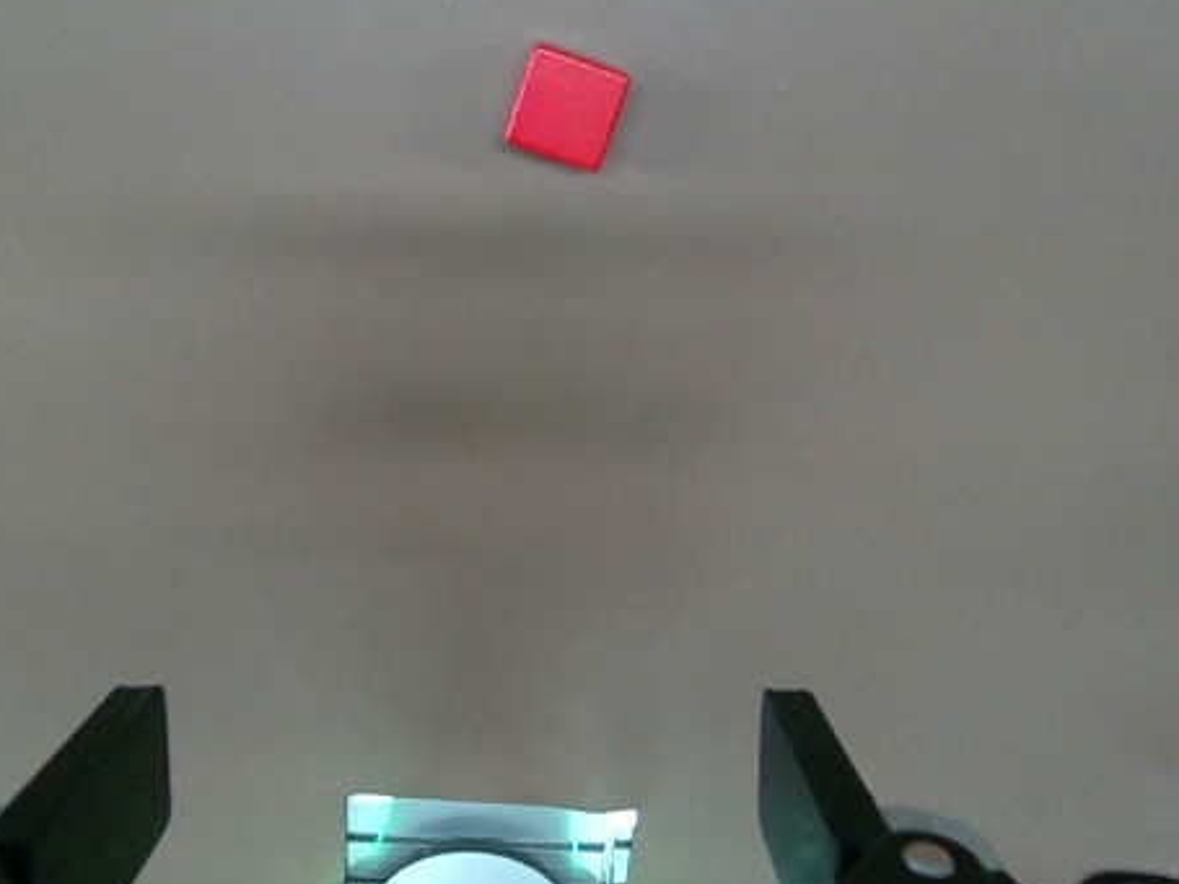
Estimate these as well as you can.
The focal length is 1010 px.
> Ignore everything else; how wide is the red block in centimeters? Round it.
About 5 cm
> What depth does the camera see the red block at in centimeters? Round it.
About 51 cm
